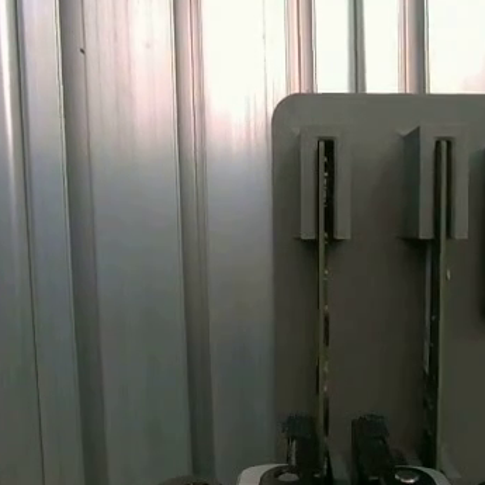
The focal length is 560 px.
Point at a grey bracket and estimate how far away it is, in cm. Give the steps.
Pixel: (314, 137)
Edges: (300, 183), (350, 183)
Size in the image = 350 - 300 = 50 px
Actual size ≈ 1.6 cm
Depth = focal length · actual size / size in the image = 560 · 1.6 / 50 = 17.9 cm
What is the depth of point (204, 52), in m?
0.19
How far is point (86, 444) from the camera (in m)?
0.20
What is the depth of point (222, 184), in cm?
19.4
